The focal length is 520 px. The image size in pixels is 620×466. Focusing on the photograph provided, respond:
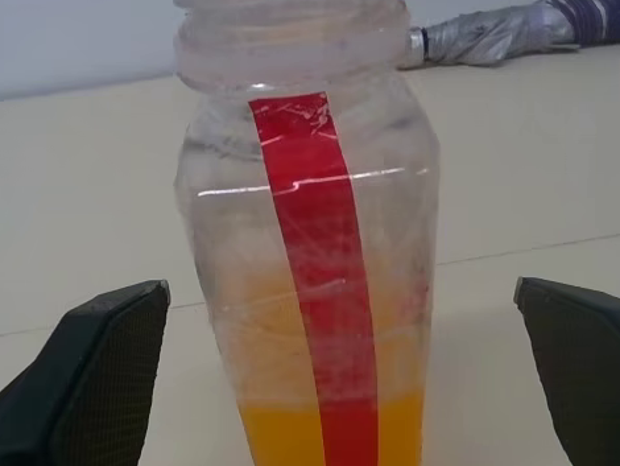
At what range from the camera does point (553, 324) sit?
90 millimetres

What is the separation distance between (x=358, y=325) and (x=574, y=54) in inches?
18.98

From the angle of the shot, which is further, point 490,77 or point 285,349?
point 490,77

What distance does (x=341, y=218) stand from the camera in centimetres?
9.2

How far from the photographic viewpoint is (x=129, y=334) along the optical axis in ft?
0.260

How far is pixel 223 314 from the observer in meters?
0.101

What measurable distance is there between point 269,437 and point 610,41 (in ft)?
1.714

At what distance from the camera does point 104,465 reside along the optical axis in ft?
0.221

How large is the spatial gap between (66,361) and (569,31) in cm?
52.1

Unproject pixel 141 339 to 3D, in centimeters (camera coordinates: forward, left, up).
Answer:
(8.5, 2.8, -1.8)

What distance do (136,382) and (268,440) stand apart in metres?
0.041

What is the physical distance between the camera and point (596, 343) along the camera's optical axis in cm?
7.6

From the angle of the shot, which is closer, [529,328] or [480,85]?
[529,328]

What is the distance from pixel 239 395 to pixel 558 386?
6.1 cm

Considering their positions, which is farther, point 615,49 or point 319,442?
point 615,49

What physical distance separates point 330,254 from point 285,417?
1.46 inches

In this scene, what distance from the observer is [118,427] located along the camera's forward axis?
7.2cm

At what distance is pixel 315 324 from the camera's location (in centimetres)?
9.6

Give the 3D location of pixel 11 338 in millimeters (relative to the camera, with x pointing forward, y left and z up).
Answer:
(245, 144, -51)

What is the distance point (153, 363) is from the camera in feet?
0.297

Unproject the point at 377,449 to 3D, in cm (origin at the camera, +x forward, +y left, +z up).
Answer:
(11.1, -1.5, -4.7)
